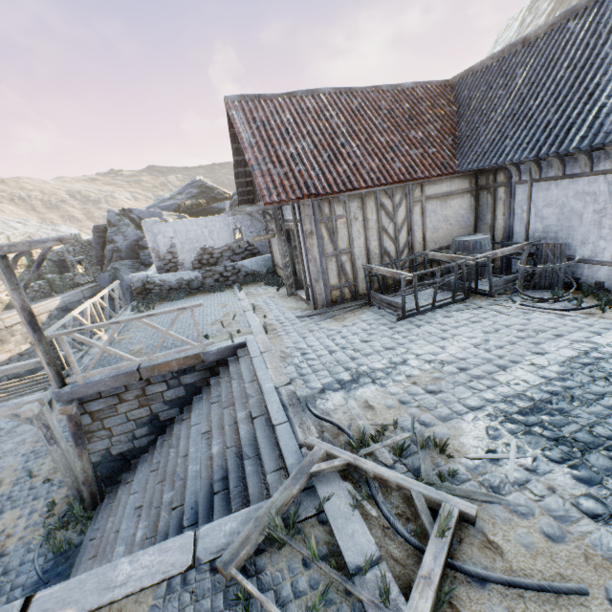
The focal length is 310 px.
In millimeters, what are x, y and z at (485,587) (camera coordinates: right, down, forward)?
(1298, 2038, 2215)

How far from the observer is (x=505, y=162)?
22.9 feet

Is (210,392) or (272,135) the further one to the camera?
(272,135)

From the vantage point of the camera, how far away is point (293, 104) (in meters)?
9.05

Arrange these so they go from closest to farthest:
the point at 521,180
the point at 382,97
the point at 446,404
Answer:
the point at 446,404, the point at 521,180, the point at 382,97

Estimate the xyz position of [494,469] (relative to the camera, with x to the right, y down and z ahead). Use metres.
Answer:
(1.90, 1.64, 3.09)

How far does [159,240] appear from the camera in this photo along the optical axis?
1280 centimetres

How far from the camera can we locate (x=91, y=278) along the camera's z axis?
6.93 m

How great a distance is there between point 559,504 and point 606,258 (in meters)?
6.08

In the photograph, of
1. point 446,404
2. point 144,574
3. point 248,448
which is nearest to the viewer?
point 144,574

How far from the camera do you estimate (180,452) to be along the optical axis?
230 inches

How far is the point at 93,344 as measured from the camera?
6285 millimetres

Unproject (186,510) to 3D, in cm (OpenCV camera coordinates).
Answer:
(-173, 296, 444)

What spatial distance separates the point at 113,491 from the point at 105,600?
5666 mm

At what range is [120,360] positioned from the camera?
7309 mm

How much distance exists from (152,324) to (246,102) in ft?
22.6

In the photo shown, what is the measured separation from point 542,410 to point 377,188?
237 inches

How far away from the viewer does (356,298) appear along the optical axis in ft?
27.7

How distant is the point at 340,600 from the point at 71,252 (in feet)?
86.2

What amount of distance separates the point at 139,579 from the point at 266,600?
1.25 metres

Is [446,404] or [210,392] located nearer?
[446,404]

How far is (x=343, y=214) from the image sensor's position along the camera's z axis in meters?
7.75

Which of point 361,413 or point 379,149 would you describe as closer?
point 361,413
